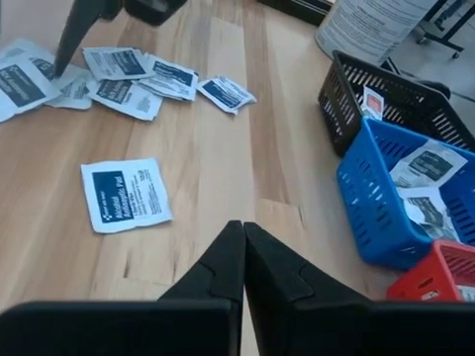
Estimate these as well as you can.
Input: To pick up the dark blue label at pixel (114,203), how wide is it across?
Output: It's about 1.8 cm across.
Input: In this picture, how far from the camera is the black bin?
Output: The black bin sits about 37.7 cm away.
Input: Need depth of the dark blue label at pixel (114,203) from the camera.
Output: Close to 19.7 cm.
